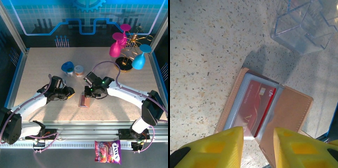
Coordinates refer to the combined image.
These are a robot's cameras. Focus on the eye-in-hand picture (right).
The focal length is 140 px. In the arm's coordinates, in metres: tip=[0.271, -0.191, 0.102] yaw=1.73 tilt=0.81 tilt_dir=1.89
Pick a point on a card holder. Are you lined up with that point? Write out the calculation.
Card holder: pixel (289, 112)
Going straight down, the gripper lands at: (200, 94)
Gap right in the image ≈ 0.086 m
Gap up in the image ≈ -0.032 m
Image right, in the arm's axes = (cos(yaw), sin(yaw)) = (cos(1.73), sin(1.73)) = (-0.159, 0.987)
Image up, in the arm's axes = (-sin(yaw), cos(yaw)) = (-0.987, -0.159)
Move = gap right * image right + gap up * image up = 0.086 * (-0.159, 0.987) + (-0.032) * (-0.987, -0.159) = (0.018, 0.090) m
New position = tip + move = (0.271, -0.191) + (0.018, 0.090) = (0.289, -0.101) m
Length of the move = sqrt(0.018^2 + 0.090^2) = 0.092 m
Lined up (within 0.02 m)? 0.092 >= 0.02, so no
